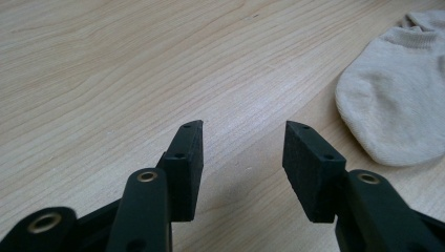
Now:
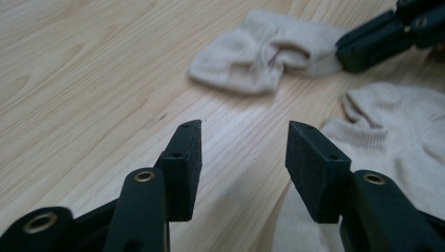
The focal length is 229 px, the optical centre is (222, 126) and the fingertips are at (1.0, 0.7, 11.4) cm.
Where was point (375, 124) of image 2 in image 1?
[427, 29]
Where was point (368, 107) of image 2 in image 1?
[424, 22]
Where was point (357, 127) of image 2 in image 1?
[412, 31]
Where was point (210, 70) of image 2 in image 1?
out of view
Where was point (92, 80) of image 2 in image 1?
out of view
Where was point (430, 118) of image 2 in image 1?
out of view
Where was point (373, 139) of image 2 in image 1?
[423, 40]
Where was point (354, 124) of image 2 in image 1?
[410, 29]
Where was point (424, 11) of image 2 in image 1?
out of view
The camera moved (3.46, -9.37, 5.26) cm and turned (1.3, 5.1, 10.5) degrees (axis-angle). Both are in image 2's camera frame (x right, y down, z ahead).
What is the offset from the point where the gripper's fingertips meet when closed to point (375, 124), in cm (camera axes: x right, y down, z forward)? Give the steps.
Same point in image 1: (427, 29)
Lens distortion: small
Without the rotation = (427, 29) rotated by (-1.3, -5.1, -10.5) degrees = (373, 10)
Disparity in y = 10 − 124 = -114 px
Pixels from centre = 10 − 126 = -116 px
Depth = (focal length × move down − pixels from centre × move ahead) ÷ disparity = (229 × (-9.37) − (-116) × 5.26) ÷ (-114) = (-2145.73 − (-610.16)) ÷ (-114) = -1535.57 ÷ (-114) = 13.5 cm
Right of the camera = (x − centre x) × depth ÷ focal length = (375 − 222) × 13.5 ÷ 229 = 9.0 cm
Down from the camera = (y − centre y) × depth ÷ focal length = (124 − 126) × 13.5 ÷ 229 = -0.1 cm
Offset = (right, down, depth) − fingertips = (9.0, -0.1, 13.5) − (1.0, 0.7, 11.4) = (8.0, -0.8, 2.1) cm
Is that point where the fingertips would close? no
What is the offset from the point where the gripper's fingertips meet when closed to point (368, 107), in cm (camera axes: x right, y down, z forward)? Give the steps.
Same point in image 1: (424, 22)
Lens distortion: small
Without the rotation = (424, 22) rotated by (-1.3, -5.1, -10.5) degrees = (369, 4)
Disparity in y = 4 − 107 = -103 px
Pixels from centre = 4 − 126 = -122 px
Depth = (focal length × move down − pixels from centre × move ahead) ÷ disparity = (229 × (-9.37) − (-122) × 5.26) ÷ (-103) = (-2145.73 − (-641.72)) ÷ (-103) = -1504.01 ÷ (-103) = 14.6 cm
Right of the camera = (x − centre x) × depth ÷ focal length = (368 − 222) × 14.6 ÷ 229 = 9.3 cm
Down from the camera = (y − centre y) × depth ÷ focal length = (107 − 126) × 14.6 ÷ 229 = -1.2 cm
Offset = (right, down, depth) − fingertips = (9.3, -1.2, 14.6) − (1.0, 0.7, 11.4) = (8.3, -1.9, 3.2) cm
Is that point where the fingertips would close? no
